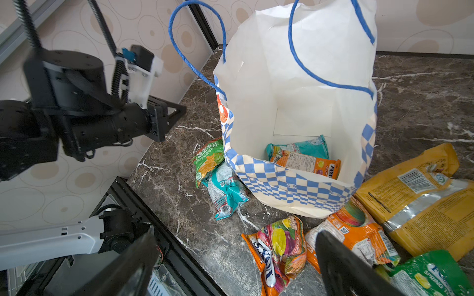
(1) Across and up/down, how far is the multicoloured orange packet at pixel (277, 246) from where the TCP is pointing? Report lengths in inches.
Solution: Right by 3.1 in; down by 8.4 in
(2) Depth estimate for the tall white paper bag at pixel (295, 76), please. Report lengths in inches.
Solution: 15.4 in
(3) Determine the lateral and vertical displacement of the end effector required to align it with the tall white paper bag at pixel (295, 76) in the gripper's own frame. Report lengths in inches.
Solution: Right by 5.4 in; up by 2.0 in
(4) Closer to the jaws, the teal foil packet at pixel (305, 146) or is it the orange foil packet at pixel (308, 164)?
Solution: The orange foil packet
(5) The larger yellow packet at pixel (423, 194) sideways from the fingers: how far? Report lengths in inches.
Solution: Right by 13.0 in
(6) If the gripper moves 3.1 in in the direction it points, is it still short of the orange-and-white packet at pixel (356, 227), or not?
Solution: Yes
